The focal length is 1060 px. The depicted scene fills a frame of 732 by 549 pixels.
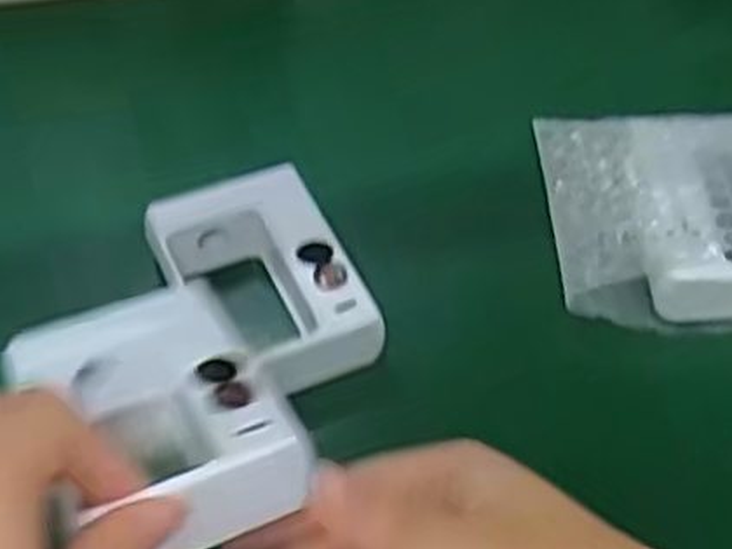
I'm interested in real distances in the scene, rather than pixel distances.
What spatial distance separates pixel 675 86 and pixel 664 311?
0.357 metres

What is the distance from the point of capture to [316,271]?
1.336ft

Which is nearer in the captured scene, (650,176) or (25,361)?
(25,361)

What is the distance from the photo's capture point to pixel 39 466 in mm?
237

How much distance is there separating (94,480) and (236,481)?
3.6cm

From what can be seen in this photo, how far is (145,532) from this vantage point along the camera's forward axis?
0.875ft

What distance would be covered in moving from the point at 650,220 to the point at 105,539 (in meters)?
0.248

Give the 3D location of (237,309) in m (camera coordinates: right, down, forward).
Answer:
(-0.053, 0.015, 0.448)

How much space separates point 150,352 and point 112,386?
1.5 centimetres

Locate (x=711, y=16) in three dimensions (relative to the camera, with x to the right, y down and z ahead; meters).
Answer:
(0.225, -0.169, 0.681)

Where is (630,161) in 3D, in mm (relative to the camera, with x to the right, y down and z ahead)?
(111, -48, 441)

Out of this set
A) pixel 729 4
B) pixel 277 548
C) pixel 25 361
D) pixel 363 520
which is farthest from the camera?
pixel 729 4

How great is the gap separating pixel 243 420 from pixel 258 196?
0.162 metres

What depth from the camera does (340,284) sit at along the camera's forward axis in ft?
1.321

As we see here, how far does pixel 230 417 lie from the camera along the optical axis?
0.293m

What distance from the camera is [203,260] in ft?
1.444

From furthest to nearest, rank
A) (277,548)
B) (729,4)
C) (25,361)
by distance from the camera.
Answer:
1. (729,4)
2. (25,361)
3. (277,548)

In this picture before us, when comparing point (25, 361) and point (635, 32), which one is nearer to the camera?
point (25, 361)

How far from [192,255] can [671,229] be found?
19.2 cm

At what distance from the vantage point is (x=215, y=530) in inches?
10.92

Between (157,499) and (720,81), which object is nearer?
(157,499)

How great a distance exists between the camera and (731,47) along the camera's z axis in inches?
27.07

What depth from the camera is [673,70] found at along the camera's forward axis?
2.354 ft
